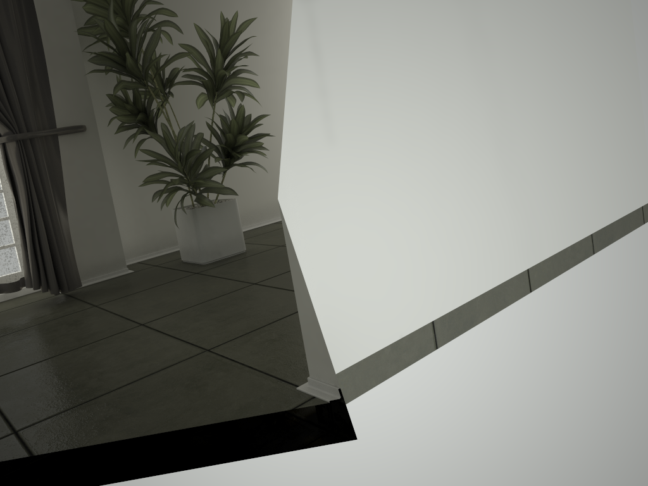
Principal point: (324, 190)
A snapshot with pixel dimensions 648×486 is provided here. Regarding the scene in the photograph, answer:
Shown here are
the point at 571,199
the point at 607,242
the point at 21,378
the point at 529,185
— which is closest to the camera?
the point at 21,378

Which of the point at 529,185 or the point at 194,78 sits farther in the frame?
the point at 194,78

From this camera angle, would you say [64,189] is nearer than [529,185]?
No

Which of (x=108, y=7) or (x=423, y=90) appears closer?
(x=423, y=90)

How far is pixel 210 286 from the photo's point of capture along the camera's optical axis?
114 inches

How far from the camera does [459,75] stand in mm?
2010

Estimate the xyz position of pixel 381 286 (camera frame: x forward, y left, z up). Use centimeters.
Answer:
(172, -18, -30)

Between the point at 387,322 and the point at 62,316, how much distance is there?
1.84 meters

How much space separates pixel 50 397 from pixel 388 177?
1285 mm

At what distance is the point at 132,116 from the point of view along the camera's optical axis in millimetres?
3507

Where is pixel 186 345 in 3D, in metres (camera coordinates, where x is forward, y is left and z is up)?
(2.05, 0.50, -0.57)

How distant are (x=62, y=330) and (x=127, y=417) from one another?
3.84 feet

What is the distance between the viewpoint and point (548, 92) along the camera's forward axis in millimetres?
2416

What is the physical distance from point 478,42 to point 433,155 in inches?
20.5

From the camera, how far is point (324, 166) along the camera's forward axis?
1.59m

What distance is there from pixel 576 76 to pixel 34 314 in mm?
2951

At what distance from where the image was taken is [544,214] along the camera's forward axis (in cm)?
237

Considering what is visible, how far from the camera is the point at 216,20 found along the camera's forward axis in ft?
14.6

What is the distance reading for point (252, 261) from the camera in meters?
3.31

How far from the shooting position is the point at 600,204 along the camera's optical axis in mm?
2705

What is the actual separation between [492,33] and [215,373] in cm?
159

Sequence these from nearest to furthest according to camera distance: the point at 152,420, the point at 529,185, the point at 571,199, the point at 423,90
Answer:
the point at 152,420 → the point at 423,90 → the point at 529,185 → the point at 571,199

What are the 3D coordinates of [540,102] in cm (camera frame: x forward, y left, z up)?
(237, -92, 37)
